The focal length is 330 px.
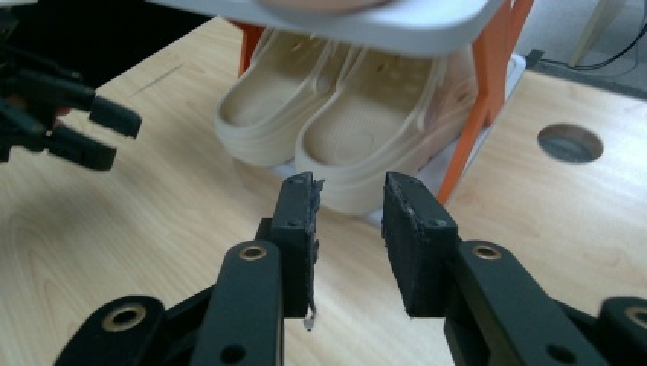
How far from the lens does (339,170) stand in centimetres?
23.6

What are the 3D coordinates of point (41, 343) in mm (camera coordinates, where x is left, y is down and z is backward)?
(221, 127, -260)

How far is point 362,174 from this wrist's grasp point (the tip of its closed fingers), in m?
0.127

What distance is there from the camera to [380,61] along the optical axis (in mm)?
307

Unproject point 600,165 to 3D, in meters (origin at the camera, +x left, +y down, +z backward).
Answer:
(-0.232, -0.014, -0.276)

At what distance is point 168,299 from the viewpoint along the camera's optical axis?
0.265m

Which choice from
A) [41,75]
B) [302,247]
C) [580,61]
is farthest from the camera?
[580,61]

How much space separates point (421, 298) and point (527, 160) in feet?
0.875

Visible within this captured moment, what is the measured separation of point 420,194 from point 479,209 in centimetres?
20.7

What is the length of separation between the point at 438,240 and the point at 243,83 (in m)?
0.291

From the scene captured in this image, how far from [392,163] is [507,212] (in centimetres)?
10.4

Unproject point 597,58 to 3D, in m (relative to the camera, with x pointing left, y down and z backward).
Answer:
(-1.079, -0.487, -1.294)

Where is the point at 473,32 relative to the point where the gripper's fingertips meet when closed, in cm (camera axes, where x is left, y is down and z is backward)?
(-5.6, -7.0, -2.8)

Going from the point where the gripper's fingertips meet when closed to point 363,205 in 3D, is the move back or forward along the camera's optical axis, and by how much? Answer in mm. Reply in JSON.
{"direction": "forward", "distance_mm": 144}

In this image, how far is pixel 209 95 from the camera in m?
0.428

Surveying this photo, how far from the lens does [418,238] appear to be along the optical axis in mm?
75

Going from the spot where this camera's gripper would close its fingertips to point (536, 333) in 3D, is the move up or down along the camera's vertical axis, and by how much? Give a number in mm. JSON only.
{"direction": "down", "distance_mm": 16}

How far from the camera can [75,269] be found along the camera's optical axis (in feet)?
0.975

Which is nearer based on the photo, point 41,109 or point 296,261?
point 296,261

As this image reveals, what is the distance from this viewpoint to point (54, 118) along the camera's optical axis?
10.71 inches

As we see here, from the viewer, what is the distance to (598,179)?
26.8 centimetres

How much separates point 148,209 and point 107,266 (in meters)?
0.061

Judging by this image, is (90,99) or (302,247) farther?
(90,99)

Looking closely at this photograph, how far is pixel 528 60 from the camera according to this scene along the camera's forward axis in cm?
135.9

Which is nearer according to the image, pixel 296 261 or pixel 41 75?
pixel 296 261

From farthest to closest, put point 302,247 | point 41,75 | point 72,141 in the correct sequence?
point 41,75 → point 72,141 → point 302,247

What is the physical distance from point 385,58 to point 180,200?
24.0 centimetres
